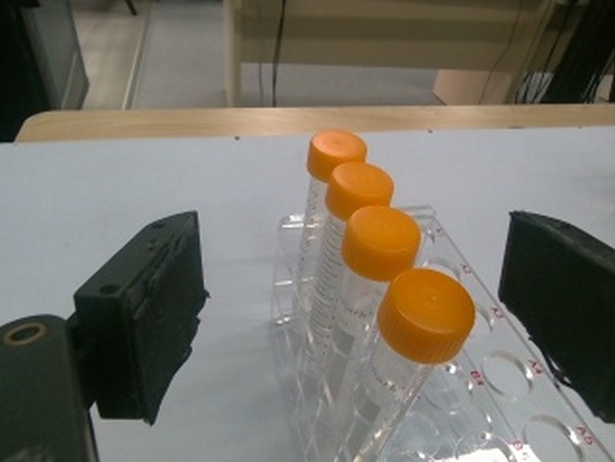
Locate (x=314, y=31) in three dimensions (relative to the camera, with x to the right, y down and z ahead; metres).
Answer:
(0.024, -0.686, 1.432)

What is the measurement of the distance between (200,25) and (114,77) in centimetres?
102.1

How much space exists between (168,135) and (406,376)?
14.66 inches

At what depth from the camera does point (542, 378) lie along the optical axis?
0.144 meters

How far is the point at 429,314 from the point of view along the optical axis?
3.66 inches

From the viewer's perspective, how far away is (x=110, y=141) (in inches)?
14.01

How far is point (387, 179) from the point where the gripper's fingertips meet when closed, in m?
0.032

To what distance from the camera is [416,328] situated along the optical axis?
0.299ft

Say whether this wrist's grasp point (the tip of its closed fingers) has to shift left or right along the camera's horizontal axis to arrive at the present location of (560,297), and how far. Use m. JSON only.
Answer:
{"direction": "right", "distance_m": 0.041}

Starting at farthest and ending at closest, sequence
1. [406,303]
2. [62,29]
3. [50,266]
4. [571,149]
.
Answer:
[62,29]
[571,149]
[50,266]
[406,303]

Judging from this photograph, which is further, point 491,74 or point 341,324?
point 491,74

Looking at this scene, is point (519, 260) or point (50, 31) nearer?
point (519, 260)

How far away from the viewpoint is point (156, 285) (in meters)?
0.071

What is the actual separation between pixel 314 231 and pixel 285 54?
1.435 m

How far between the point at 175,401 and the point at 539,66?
6.261ft

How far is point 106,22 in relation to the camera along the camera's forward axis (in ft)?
8.827

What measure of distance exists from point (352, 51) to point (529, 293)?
1559 millimetres

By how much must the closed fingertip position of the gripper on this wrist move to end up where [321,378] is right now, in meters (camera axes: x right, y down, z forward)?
(-0.005, 0.047, 0.026)

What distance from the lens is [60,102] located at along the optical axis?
1357 mm

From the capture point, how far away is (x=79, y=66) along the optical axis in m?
1.681

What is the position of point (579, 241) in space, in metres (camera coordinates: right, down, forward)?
(0.054, 0.002, 0.082)

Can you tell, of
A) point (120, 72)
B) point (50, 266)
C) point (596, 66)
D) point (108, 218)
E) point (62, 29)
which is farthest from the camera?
point (120, 72)

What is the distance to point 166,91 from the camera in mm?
2007

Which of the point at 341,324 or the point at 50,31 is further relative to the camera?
the point at 50,31

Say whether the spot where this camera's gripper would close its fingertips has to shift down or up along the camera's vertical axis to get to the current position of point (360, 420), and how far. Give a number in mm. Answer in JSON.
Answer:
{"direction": "down", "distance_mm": 55}

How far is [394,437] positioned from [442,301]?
0.053m

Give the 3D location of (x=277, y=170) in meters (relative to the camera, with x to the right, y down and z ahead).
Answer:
(-0.025, -0.051, 0.350)
